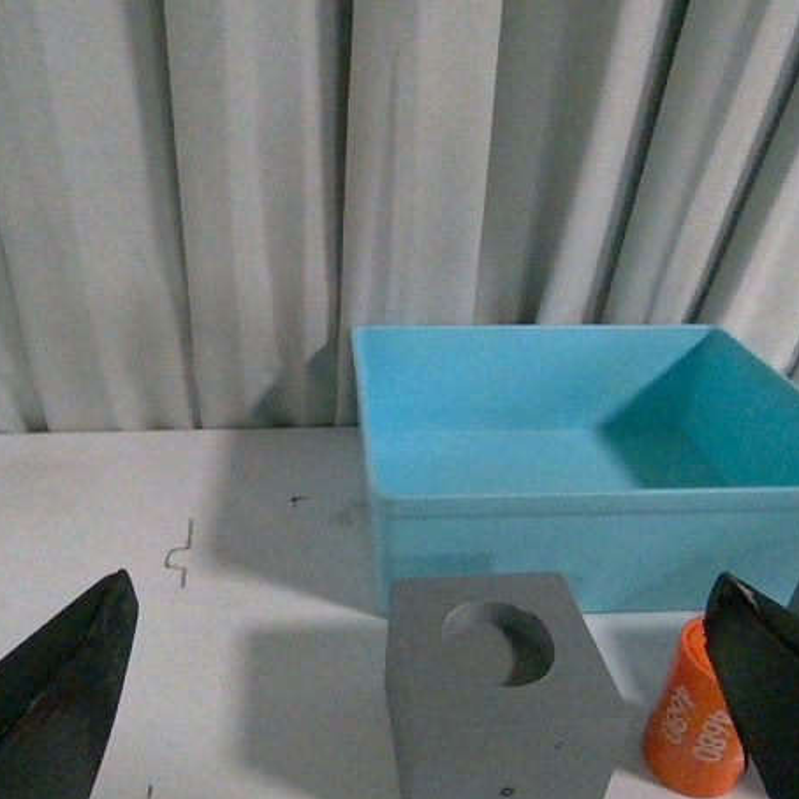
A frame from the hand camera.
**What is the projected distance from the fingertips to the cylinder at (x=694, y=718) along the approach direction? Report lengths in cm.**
13.1 cm

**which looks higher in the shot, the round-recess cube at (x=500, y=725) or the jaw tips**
The jaw tips

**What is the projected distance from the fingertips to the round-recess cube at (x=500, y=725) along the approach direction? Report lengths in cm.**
10.6 cm

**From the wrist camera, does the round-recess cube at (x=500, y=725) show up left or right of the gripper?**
Right

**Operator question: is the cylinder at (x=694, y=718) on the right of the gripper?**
Yes

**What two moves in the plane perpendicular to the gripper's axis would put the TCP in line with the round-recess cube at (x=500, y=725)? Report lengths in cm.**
5.4 cm right; 17.2 cm down

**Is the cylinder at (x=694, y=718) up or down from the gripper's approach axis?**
Down

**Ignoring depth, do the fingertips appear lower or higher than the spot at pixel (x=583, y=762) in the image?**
Higher

